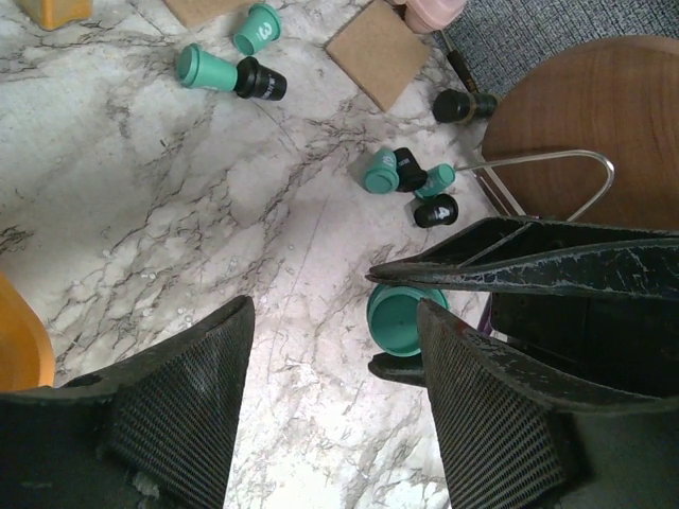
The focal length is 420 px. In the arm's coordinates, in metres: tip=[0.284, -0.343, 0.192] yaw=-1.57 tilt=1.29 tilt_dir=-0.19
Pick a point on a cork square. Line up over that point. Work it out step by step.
Cork square: pixel (377, 48)
Going straight down, the gripper lands at: (188, 357)
Offset right in the picture ~ 0.174 m
Offset up in the picture ~ 0.376 m
Picture right, in the arm's axes = (cos(yaw), sin(yaw)) = (cos(-1.57), sin(-1.57)) = (0.001, -1.000)
Picture up, in the arm's axes = (-sin(yaw), cos(yaw)) = (1.000, 0.001)
Move = offset right * picture right + offset up * picture up = 0.174 * (0.001, -1.000) + 0.376 * (1.000, 0.001) = (0.376, -0.174) m
New position = tip + move = (0.284, -0.343) + (0.376, -0.174) = (0.660, -0.517) m
Length of the move = sqrt(0.376**2 + (-0.174)**2) = 0.414 m
Lined up to begin with (within 0.02 m)? 0.414 >= 0.02, so no
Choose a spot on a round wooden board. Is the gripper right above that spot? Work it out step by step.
Round wooden board: pixel (594, 138)
Going straight down, the gripper lands at: (188, 357)
Offset right in the picture ~ 0.347 m
Offset up in the picture ~ 0.228 m
Picture right, in the arm's axes = (cos(yaw), sin(yaw)) = (cos(-1.57), sin(-1.57)) = (0.001, -1.000)
Picture up, in the arm's axes = (-sin(yaw), cos(yaw)) = (1.000, 0.001)
Move = offset right * picture right + offset up * picture up = 0.347 * (0.001, -1.000) + 0.228 * (1.000, 0.001) = (0.228, -0.347) m
New position = tip + move = (0.284, -0.343) + (0.228, -0.347) = (0.512, -0.690) m
Length of the move = sqrt(0.228**2 + (-0.347)**2) = 0.415 m
Lined up (within 0.02 m)? 0.415 >= 0.02, so no
